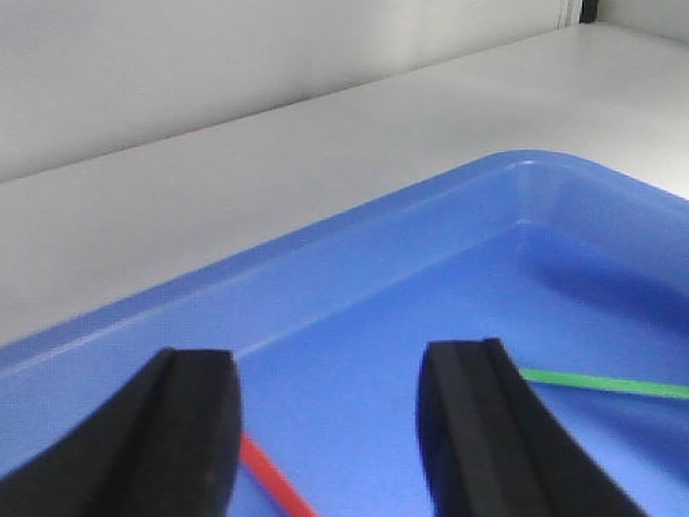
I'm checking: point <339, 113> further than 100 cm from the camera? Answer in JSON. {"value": false}
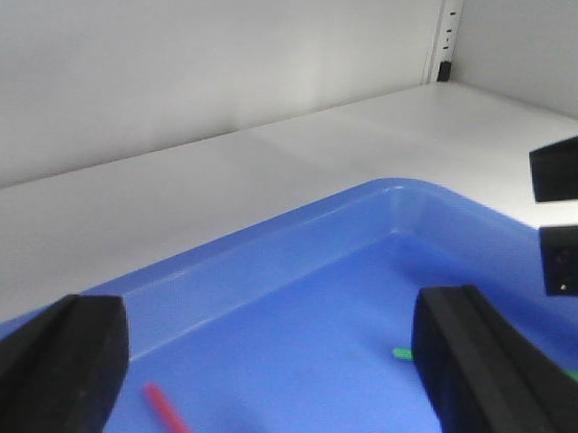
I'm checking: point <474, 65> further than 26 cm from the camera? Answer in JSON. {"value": true}
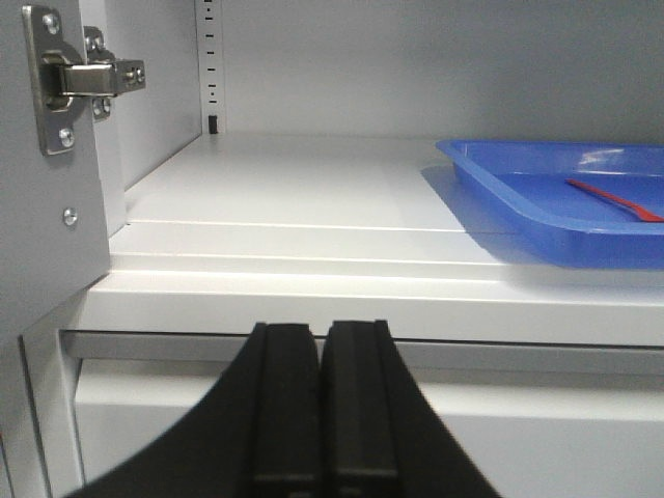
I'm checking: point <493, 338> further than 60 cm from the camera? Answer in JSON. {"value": false}
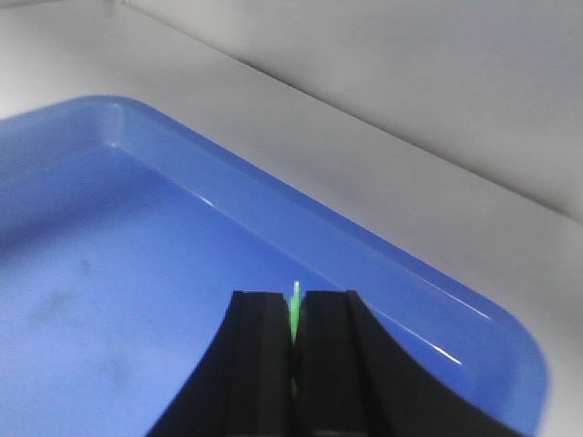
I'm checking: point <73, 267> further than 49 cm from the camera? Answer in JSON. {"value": false}
